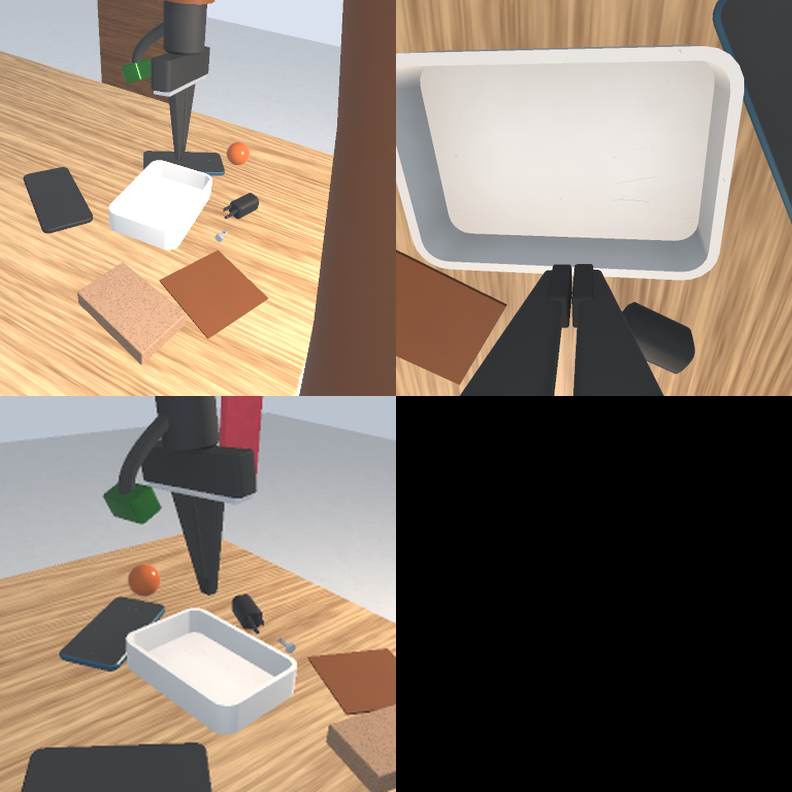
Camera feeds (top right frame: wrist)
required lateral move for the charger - Right.
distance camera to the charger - 0.205 meters.
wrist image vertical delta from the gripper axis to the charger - Down 0.083 meters.
